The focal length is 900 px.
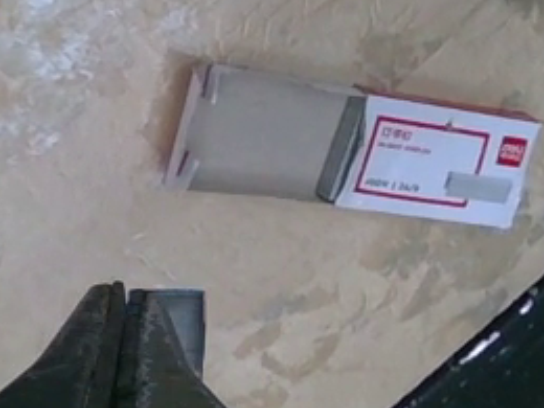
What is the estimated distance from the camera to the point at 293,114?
0.937 feet

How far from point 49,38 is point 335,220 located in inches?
4.60

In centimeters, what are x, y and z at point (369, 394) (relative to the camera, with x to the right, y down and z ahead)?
(3.5, 7.1, 34.9)

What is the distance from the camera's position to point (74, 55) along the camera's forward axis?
25.6 centimetres

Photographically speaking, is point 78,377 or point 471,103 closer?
point 78,377

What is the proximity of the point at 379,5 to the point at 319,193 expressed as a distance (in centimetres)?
6.3

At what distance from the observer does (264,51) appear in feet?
0.907

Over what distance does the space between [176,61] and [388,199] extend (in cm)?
8.5

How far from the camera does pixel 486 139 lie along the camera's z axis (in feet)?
0.999

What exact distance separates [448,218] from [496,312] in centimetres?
6.1

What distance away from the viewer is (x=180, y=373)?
0.104 m

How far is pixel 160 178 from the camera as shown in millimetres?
282

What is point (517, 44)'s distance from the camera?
0.308 meters

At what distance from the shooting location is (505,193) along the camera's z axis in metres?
0.315

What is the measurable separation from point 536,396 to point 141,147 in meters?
0.200

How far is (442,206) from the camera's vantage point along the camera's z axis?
30.9cm

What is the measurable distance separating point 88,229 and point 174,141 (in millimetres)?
39

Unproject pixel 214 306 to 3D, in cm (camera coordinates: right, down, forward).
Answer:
(-2.1, 3.5, 30.9)

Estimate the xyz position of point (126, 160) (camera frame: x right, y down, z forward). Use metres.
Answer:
(-0.046, -0.014, 0.275)
